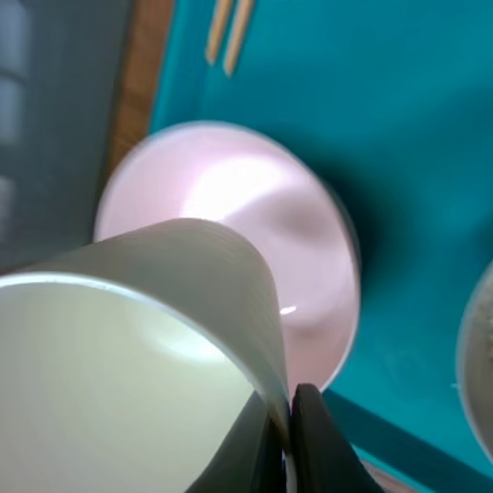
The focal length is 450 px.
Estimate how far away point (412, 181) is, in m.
0.18
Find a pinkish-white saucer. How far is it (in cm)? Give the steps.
Position in the image: (208, 170)
Opposite edges: (133, 150), (357, 321)
Size in pixels = √((357 − 133)² + (321 − 150)²) = 282 px
Physical size ≈ 10.9 cm
Depth = focal length × physical size / size in pixels = 450 × 10.9 / 282 = 17.4 cm
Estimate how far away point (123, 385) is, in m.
0.13
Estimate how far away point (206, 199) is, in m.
0.20
